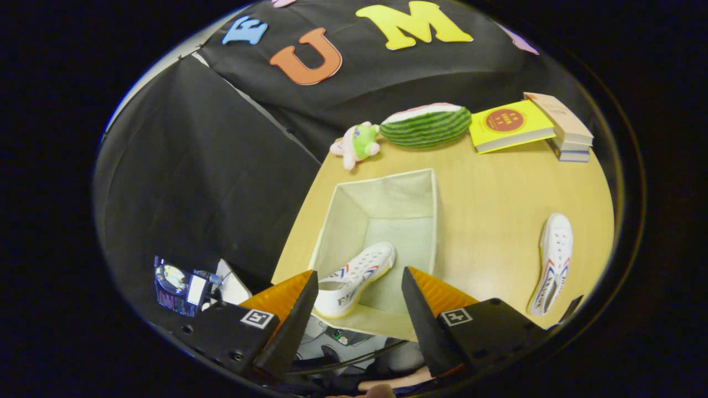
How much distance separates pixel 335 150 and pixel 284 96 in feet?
1.442

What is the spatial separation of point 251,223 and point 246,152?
46.1cm

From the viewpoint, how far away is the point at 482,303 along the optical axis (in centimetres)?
6.5

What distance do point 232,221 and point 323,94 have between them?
2.921 feet

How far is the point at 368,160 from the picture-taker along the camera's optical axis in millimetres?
677

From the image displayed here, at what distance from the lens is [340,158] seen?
81.6 centimetres

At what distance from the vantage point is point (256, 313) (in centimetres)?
6.3

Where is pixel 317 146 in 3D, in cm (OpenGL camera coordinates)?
(-24.5, 37.0, -99.6)

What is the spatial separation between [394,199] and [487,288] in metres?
0.296

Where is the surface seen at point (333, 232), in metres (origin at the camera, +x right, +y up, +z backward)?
(-0.048, -0.068, -0.324)

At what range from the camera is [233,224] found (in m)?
0.817

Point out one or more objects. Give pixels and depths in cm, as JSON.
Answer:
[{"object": "watermelon-shaped cushion", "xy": [426, 126], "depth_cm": 43.5}, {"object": "small plush toy", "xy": [358, 143], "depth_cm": 56.8}]

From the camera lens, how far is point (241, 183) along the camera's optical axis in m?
0.808

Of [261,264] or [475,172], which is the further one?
[261,264]

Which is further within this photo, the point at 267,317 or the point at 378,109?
the point at 378,109

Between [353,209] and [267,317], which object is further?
[353,209]

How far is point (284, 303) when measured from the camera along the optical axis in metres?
0.085

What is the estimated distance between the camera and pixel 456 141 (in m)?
0.481
